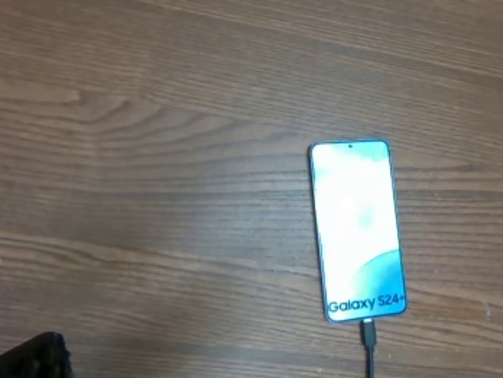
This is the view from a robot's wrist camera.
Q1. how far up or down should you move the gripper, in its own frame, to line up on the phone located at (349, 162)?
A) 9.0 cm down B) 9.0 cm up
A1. A)

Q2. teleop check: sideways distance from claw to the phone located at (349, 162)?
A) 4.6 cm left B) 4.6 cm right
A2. B)

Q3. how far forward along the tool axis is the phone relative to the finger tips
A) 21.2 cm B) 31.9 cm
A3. B)

